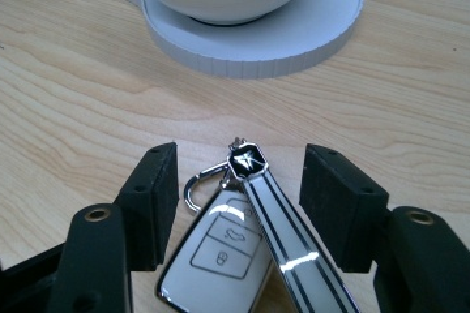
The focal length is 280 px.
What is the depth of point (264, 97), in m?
0.182
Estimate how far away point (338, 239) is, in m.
0.081
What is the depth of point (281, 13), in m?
0.201
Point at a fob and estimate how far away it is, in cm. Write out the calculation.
Location: (214, 274)
Opposite edges: (184, 236), (263, 284)
Span in the image = sqrt((263 - 184)^2 + (284 - 236)^2) = 92 px
Real span ≈ 3.8 cm
Depth = focal length * real span / span in the image = 280 * 3.8 / 92 = 11.6 cm
